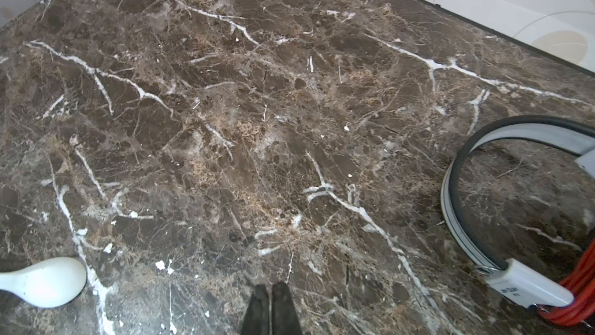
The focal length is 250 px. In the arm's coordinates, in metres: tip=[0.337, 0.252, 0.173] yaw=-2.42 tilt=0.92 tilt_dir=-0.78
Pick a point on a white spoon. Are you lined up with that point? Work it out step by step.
White spoon: at (34, 282)
Spot straight below the gripper: (282, 288)
Error right in the picture ~ -0.241 m
Error up in the picture ~ 0.004 m
Picture right, in the arm's axes = (cos(yaw), sin(yaw)) = (cos(-2.42), sin(-2.42)) = (-0.751, -0.661)
Picture up, in the arm's axes = (-sin(yaw), cos(yaw)) = (0.661, -0.751)
Move = error right * picture right + error up * picture up = -0.241 * (-0.751, -0.661) + 0.004 * (0.661, -0.751) = (0.184, 0.156) m
Target = tip + move = (0.337, 0.252) + (0.184, 0.156) = (0.521, 0.408) m
Length of the move = sqrt(0.184**2 + 0.156**2) = 0.241 m
Lined up (within 0.02 m)? 0.241 >= 0.02, so no
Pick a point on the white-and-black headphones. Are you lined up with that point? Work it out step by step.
White-and-black headphones: at (453, 204)
Spot straight below the gripper: (282, 288)
Error right in the picture ~ 0.160 m
Error up in the picture ~ 0.063 m
Picture right, in the arm's axes = (cos(yaw), sin(yaw)) = (cos(-2.42), sin(-2.42)) = (-0.751, -0.661)
Picture up, in the arm's axes = (-sin(yaw), cos(yaw)) = (0.661, -0.751)
Move = error right * picture right + error up * picture up = 0.160 * (-0.751, -0.661) + 0.063 * (0.661, -0.751) = (-0.079, -0.153) m
Target = tip + move = (0.337, 0.252) + (-0.079, -0.153) = (0.258, 0.099) m
Length of the move = sqrt((-0.079)**2 + (-0.153)**2) = 0.172 m
Lined up (within 0.02 m)? 0.172 >= 0.02, so no
